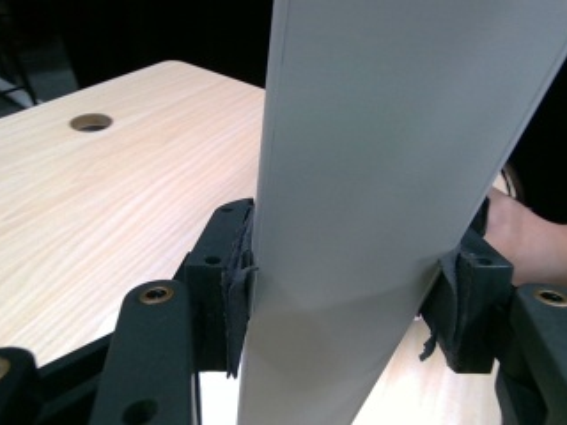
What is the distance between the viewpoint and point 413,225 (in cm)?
7.7

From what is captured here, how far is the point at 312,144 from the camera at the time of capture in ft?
0.222

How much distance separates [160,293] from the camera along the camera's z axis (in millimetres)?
73

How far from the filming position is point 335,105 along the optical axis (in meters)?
0.063

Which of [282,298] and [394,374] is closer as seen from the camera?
[282,298]

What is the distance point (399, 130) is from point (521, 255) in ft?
0.865

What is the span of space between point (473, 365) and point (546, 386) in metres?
0.026

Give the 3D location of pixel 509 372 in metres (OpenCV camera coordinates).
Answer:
(0.043, 0.031, 0.071)

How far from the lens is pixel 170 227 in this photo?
1.204ft

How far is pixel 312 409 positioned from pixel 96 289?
22.6 cm

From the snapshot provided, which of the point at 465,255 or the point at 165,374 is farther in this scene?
the point at 465,255

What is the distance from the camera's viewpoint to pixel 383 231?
78 mm

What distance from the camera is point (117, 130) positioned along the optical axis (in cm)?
48.7

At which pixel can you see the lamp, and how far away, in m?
[383, 177], 0.071 m

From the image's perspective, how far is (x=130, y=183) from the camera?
411 mm

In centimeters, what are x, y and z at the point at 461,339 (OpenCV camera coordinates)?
(3.7, 2.7, 7.9)

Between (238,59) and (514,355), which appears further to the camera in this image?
(238,59)
